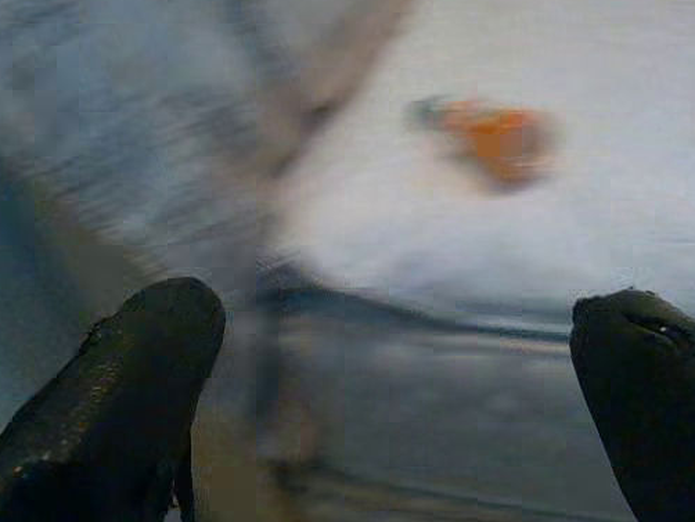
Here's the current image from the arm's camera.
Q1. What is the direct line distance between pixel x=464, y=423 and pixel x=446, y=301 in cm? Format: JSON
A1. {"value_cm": 12.3}

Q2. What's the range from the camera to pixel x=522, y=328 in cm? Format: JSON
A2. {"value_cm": 47.4}

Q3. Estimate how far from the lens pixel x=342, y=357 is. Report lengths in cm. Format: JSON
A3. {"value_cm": 50.5}

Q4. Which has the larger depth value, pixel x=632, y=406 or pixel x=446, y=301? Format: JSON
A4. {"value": "pixel x=446, y=301"}

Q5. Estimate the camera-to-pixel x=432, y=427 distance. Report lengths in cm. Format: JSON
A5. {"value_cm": 52.9}

